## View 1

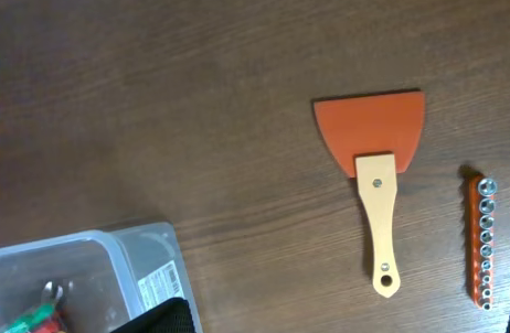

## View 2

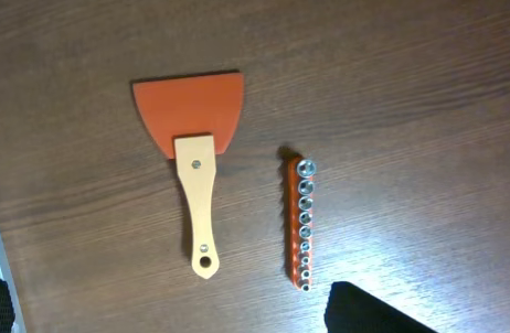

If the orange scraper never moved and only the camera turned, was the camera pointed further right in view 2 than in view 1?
yes
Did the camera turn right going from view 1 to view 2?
yes
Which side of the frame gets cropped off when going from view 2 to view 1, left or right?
right
